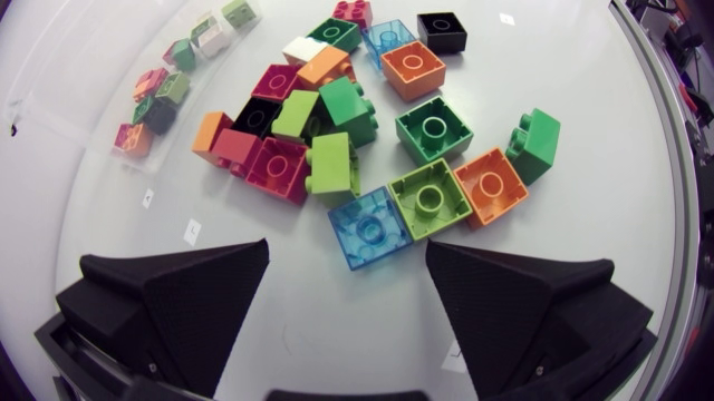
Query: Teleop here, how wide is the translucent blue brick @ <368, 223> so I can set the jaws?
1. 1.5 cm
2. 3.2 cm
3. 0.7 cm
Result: 2
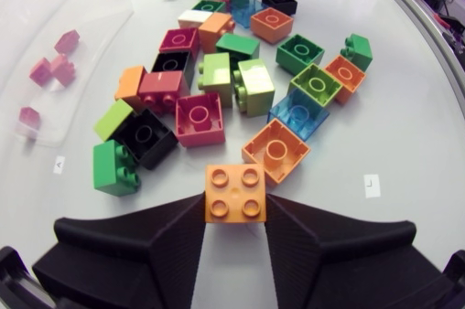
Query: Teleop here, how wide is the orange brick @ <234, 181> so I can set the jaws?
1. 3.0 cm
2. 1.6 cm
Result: 1
